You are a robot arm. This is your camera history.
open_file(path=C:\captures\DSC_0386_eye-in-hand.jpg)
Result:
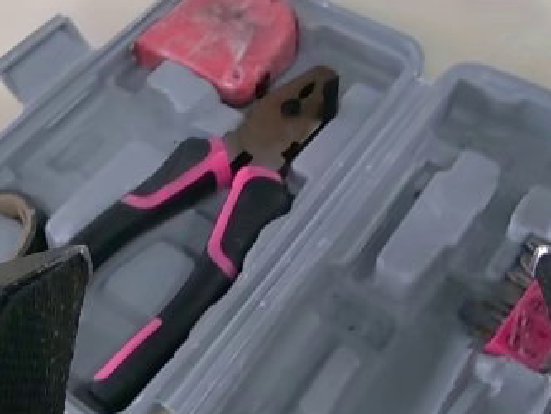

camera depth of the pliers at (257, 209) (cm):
22.8
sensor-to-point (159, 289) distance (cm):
22.3
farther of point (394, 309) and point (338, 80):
point (338, 80)
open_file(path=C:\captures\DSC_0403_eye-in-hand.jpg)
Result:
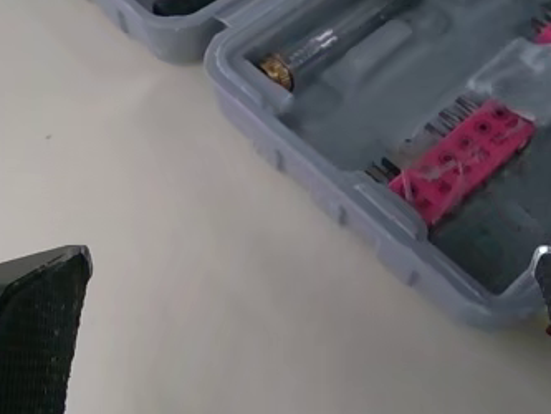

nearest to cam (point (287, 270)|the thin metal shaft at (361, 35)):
point (287, 270)
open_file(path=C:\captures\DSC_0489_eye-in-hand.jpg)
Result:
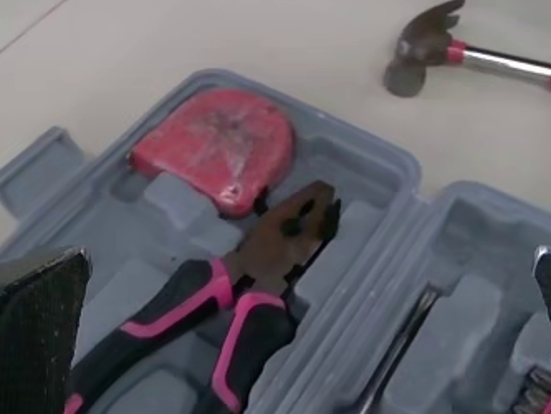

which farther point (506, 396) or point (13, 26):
point (13, 26)
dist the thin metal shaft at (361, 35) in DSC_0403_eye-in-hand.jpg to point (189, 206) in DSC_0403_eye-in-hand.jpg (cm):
7.9
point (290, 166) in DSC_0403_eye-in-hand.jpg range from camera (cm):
18.7
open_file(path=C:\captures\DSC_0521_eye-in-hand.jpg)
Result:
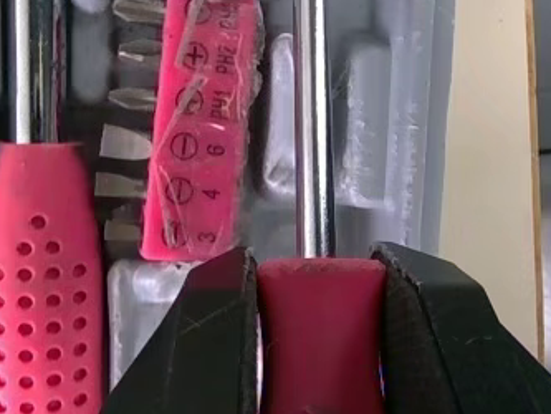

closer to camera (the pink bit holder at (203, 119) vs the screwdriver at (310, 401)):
screwdriver
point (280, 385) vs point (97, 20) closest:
point (280, 385)
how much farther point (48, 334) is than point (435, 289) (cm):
3.1
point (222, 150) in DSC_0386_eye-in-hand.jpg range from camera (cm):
23.9
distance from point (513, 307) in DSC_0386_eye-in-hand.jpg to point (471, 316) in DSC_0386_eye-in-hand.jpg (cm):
1.3
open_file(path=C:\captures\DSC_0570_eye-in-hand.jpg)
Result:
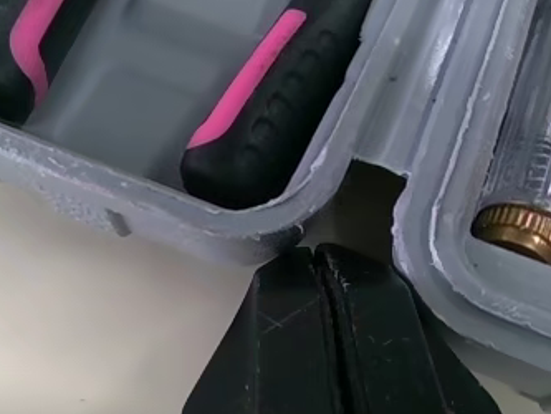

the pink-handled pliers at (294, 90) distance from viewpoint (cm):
8.9
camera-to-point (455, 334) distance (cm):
7.5
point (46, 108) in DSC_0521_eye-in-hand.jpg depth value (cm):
11.0
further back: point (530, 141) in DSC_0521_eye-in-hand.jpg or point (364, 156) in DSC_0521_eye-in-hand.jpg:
point (530, 141) in DSC_0521_eye-in-hand.jpg
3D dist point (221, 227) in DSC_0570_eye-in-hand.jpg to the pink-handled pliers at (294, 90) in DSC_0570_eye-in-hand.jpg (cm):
2.3
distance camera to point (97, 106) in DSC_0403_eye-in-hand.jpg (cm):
21.7
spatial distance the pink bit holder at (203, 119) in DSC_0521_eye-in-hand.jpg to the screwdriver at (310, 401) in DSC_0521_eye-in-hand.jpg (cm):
5.3
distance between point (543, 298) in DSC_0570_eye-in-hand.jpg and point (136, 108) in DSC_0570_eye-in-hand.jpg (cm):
6.6
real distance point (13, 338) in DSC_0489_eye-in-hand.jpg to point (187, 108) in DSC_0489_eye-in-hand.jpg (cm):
22.6
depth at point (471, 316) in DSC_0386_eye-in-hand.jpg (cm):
21.2
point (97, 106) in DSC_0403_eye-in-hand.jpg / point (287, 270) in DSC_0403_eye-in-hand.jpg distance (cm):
8.7
